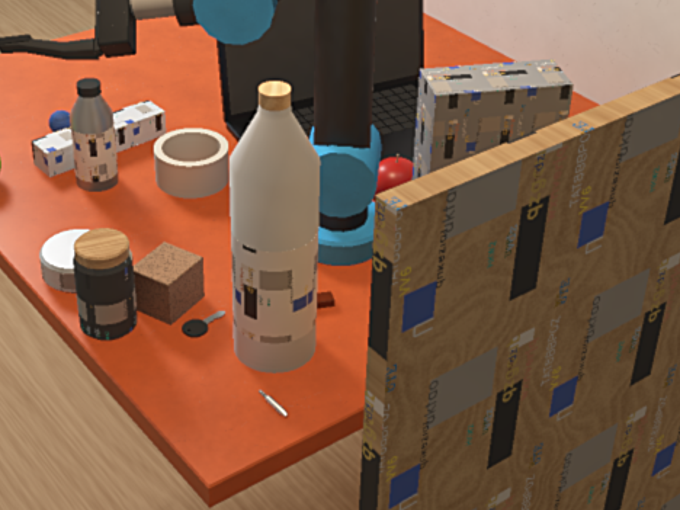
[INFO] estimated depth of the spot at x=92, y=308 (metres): 1.28
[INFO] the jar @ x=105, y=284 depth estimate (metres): 1.26
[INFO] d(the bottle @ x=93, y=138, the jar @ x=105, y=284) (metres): 0.31
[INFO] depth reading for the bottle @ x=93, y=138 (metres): 1.50
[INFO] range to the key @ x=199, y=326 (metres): 1.33
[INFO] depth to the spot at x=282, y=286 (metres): 1.21
